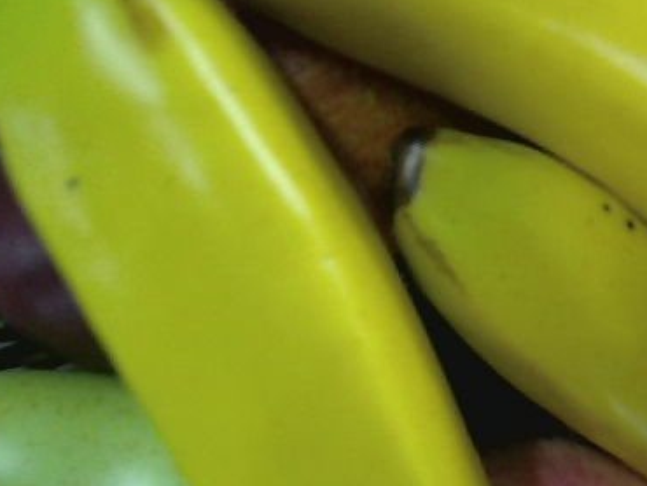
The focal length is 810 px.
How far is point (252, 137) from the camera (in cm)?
9.2
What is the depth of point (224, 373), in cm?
9.5
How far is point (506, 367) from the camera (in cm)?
13.1
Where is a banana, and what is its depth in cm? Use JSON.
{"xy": [226, 263], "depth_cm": 9.2}
